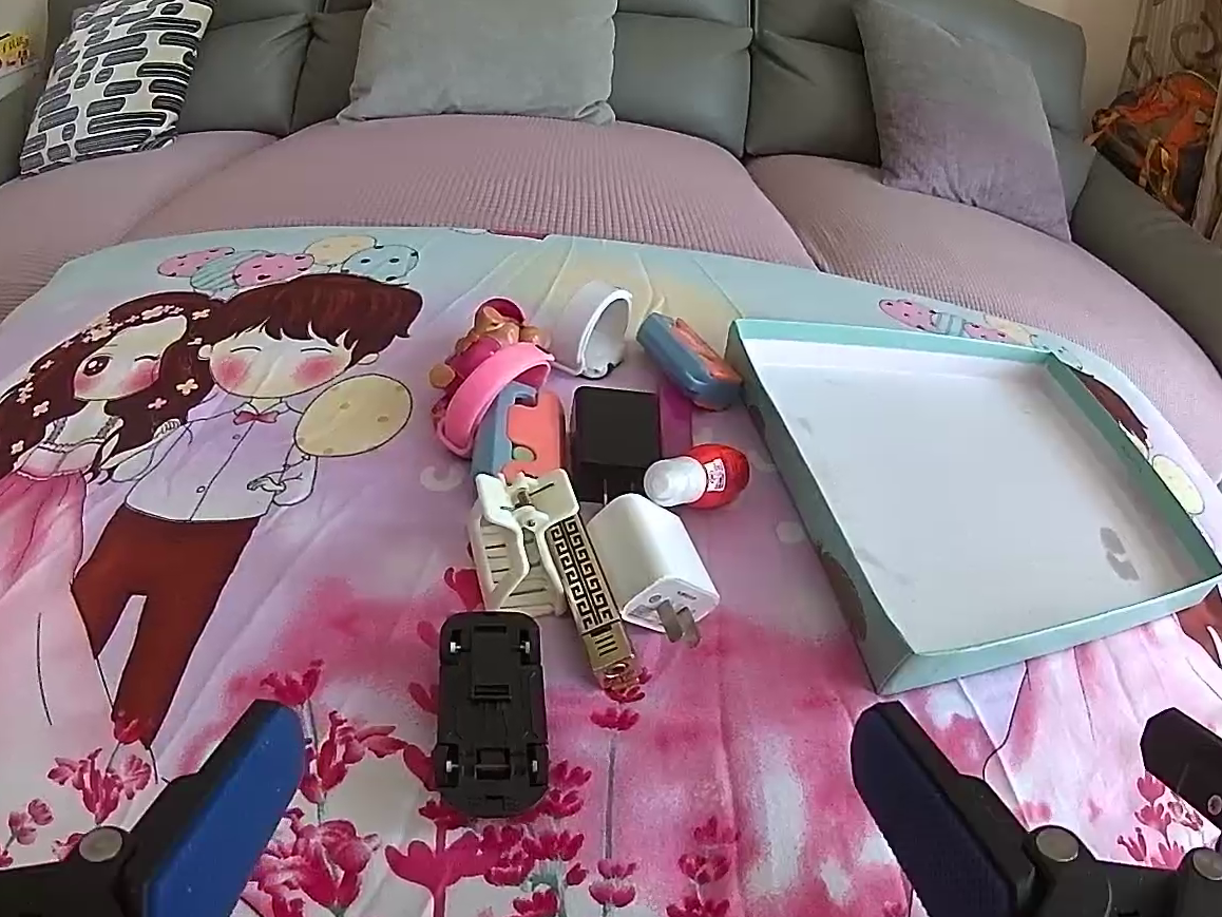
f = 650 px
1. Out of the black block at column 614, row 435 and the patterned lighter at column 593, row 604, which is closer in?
the patterned lighter
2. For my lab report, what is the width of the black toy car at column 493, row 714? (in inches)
1.4 in
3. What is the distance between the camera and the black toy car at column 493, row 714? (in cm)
19.4 cm
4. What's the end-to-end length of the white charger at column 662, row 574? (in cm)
6.0 cm
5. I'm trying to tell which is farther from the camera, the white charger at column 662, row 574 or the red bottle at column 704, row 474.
the red bottle
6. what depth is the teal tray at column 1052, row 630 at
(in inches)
8.6 in
